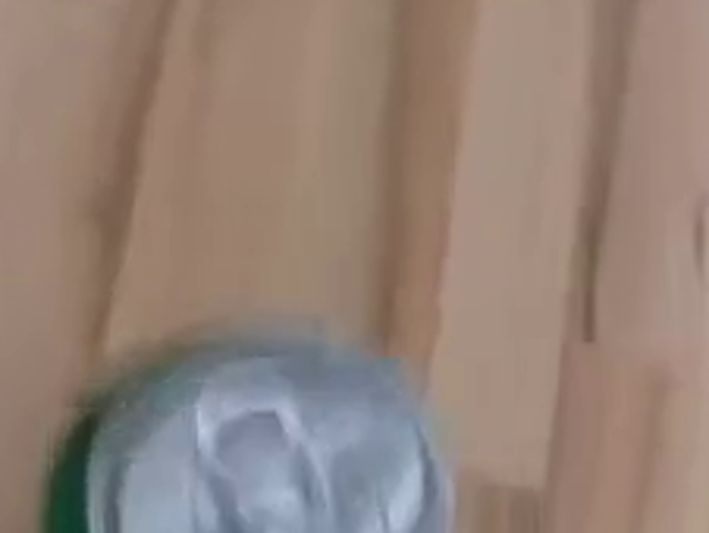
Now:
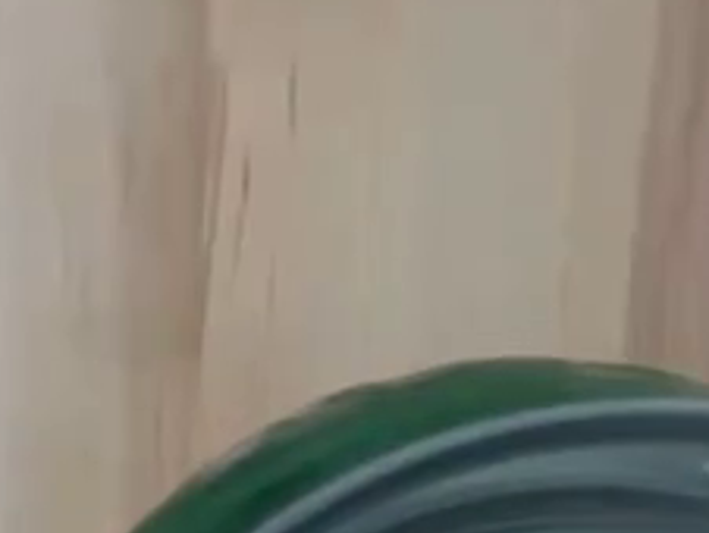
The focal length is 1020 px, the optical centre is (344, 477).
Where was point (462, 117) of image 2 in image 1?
out of view
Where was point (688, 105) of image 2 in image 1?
out of view
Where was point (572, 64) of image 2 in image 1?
out of view
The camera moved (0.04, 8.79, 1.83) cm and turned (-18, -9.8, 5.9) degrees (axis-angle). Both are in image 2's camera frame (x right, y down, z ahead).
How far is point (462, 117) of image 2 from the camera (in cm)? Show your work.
Match in image 1: out of view, so can't triangulate
Estimated depth ≈ 25.5 cm
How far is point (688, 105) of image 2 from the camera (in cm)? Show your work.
Match in image 1: out of view, so can't triangulate
Estimated depth ≈ 26.4 cm
